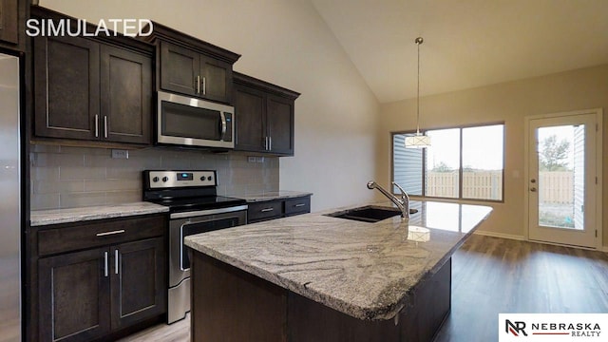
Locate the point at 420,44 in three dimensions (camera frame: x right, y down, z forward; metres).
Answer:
(1.83, -1.99, 4.33)

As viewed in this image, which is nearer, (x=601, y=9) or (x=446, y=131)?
(x=601, y=9)

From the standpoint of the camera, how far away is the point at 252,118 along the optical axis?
3.01 m

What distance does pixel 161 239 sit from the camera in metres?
2.03

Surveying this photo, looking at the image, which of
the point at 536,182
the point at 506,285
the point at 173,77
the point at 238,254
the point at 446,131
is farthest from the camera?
the point at 446,131

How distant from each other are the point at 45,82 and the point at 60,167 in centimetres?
65

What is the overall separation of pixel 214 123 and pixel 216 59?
58 cm

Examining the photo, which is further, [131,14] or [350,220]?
[131,14]

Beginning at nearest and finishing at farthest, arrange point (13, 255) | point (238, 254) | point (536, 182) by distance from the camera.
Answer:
point (238, 254), point (13, 255), point (536, 182)

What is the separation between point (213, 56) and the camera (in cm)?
246

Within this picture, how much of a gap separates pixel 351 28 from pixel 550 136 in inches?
142

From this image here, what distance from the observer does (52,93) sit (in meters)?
1.73

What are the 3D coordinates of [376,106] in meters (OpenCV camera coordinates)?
(1.59, -1.41, 6.05)

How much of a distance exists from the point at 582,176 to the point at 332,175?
3.73 meters

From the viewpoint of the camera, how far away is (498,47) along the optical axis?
4.07m

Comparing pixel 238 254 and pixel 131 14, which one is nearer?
pixel 238 254

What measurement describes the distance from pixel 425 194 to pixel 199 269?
5438 mm

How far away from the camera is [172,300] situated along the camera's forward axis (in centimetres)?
209

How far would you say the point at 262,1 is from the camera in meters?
3.54

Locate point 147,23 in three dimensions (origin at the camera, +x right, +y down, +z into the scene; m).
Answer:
(-1.25, -1.18, 2.20)

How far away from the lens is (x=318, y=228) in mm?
1391

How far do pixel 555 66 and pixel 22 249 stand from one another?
6.30 meters

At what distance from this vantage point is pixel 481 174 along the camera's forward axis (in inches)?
199
